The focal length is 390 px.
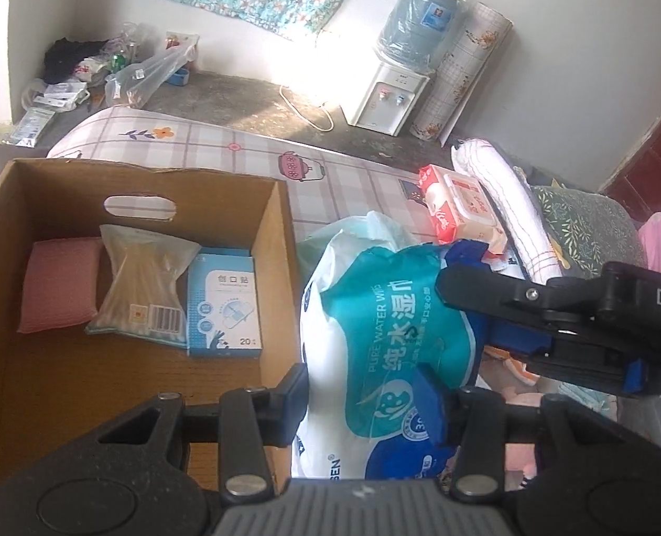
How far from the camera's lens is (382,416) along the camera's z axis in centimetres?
14.7

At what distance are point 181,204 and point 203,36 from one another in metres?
1.599

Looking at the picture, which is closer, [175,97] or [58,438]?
[58,438]

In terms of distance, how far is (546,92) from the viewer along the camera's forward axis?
1.887 meters

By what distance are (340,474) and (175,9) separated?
6.249 feet

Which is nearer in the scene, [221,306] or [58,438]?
[58,438]

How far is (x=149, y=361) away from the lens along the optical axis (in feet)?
1.109

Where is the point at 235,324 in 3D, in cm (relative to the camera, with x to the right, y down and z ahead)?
(-9.2, 5.4, 36.9)

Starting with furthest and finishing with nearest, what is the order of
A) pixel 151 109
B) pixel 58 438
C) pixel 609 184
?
pixel 609 184, pixel 151 109, pixel 58 438

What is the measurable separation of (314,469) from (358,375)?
43 mm

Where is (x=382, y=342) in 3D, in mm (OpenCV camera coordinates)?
(20, 28, 146)

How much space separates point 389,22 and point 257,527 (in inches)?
72.69

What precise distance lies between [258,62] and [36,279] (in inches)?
67.58

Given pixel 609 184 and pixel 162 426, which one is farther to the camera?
pixel 609 184

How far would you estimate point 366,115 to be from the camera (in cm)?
174.1

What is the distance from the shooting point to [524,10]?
1.494 meters

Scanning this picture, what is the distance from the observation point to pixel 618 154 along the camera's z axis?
229.0 cm

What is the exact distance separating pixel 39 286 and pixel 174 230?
160mm

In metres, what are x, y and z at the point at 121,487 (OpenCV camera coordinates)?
(-0.038, 0.038, 0.054)

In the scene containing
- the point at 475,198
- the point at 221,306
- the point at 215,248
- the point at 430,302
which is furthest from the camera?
the point at 475,198

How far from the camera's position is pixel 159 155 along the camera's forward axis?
1.703 ft

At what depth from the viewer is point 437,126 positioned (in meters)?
1.889

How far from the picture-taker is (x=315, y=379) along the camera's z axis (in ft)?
0.465
